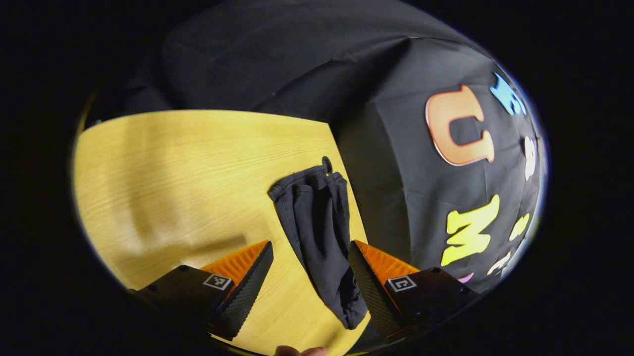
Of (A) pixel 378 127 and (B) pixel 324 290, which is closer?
(B) pixel 324 290

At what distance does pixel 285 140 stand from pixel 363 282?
0.288 metres

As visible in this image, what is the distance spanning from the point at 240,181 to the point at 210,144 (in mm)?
69

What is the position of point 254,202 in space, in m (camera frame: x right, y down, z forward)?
(-0.083, 0.032, 0.201)

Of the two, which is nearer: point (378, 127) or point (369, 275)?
point (369, 275)

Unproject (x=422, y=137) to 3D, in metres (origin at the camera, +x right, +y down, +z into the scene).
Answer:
(0.329, -0.156, 0.392)

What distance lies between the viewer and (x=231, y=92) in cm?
43.0

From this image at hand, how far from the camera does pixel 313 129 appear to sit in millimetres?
427

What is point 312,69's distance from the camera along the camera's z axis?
1.358 ft

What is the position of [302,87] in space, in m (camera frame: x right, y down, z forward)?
(-0.048, -0.389, 0.476)

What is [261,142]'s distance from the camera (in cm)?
24.1

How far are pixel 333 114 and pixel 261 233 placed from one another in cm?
47.3

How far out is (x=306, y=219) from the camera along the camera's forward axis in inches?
10.26

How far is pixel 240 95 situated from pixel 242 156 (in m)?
0.447

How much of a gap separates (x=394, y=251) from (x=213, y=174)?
659mm

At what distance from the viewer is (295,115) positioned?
549mm

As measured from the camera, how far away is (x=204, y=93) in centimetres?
38.4

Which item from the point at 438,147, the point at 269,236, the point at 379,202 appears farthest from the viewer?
the point at 379,202

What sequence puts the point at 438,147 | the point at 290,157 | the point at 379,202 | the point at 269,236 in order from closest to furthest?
1. the point at 269,236
2. the point at 290,157
3. the point at 438,147
4. the point at 379,202

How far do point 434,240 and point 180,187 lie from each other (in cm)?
71.0

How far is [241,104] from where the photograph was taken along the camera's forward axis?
49.1cm

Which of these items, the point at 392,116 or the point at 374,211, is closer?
the point at 392,116

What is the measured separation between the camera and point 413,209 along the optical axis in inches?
17.94
